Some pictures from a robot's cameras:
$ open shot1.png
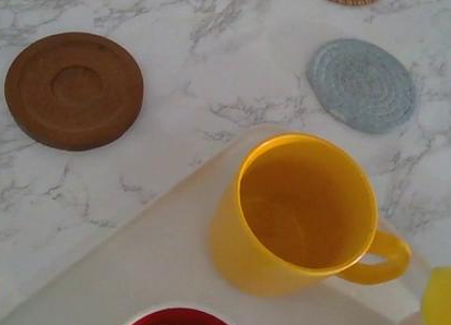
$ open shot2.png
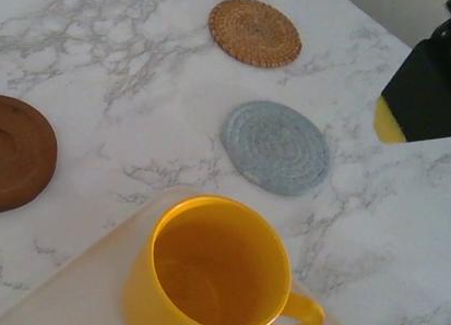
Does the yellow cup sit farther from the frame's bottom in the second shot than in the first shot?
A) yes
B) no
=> B
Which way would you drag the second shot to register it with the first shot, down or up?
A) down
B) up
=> B
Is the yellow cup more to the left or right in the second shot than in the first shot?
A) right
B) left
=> B
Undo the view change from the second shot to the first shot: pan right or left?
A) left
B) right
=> B
